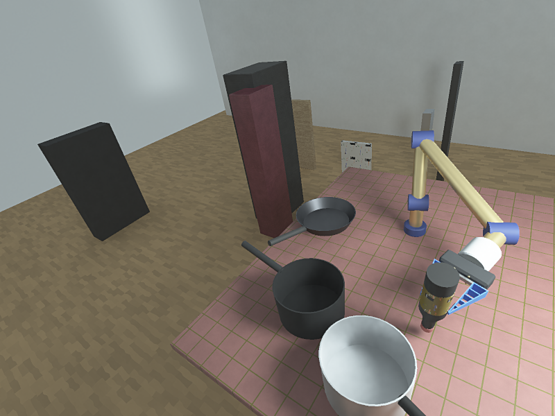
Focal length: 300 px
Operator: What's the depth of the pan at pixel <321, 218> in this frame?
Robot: 127.1 centimetres
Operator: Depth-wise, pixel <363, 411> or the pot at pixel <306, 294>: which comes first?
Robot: pixel <363, 411>
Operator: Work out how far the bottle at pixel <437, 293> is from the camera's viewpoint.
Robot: 61.7 centimetres
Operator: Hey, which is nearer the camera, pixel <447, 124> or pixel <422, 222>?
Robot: pixel <422, 222>
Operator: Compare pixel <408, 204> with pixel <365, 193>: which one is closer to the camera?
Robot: pixel <408, 204>
